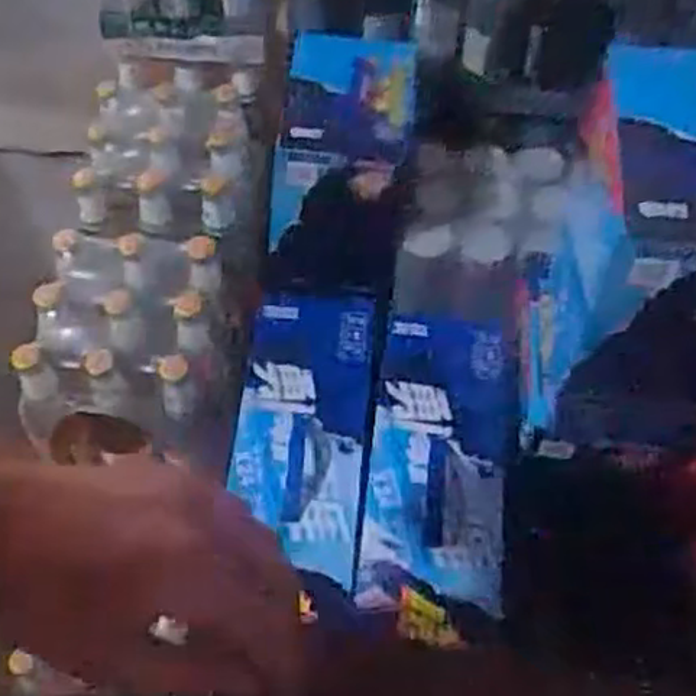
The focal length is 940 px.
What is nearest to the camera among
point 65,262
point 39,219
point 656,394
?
point 656,394

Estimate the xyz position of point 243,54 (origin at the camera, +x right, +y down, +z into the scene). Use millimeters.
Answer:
(-127, -358, 1118)

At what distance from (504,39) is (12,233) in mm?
1227

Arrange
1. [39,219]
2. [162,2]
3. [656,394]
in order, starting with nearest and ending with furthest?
1. [656,394]
2. [162,2]
3. [39,219]

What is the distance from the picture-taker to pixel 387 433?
3.052 ft

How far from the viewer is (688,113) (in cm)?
78.0

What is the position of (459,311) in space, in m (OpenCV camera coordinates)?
(0.116, -0.040, 1.023)

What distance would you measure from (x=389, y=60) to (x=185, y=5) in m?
0.248

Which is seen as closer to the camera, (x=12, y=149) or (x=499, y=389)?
(x=499, y=389)

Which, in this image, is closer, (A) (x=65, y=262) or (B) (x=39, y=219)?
(A) (x=65, y=262)

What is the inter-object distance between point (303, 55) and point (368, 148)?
0.146 m

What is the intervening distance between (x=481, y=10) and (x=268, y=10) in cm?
24.3

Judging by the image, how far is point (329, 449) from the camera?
3.005 ft

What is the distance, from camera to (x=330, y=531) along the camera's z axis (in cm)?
86.5

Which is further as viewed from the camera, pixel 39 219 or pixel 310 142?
pixel 39 219

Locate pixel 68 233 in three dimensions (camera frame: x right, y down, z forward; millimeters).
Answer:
(-297, -122, 967)

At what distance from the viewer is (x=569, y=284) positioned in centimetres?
96.0

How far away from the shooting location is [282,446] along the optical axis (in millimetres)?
916

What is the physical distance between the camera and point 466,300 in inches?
40.62

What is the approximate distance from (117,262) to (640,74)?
20.88 inches

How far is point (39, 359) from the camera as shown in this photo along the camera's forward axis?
2.960 ft

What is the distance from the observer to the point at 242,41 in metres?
1.093

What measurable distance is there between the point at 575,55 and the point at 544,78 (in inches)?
1.59
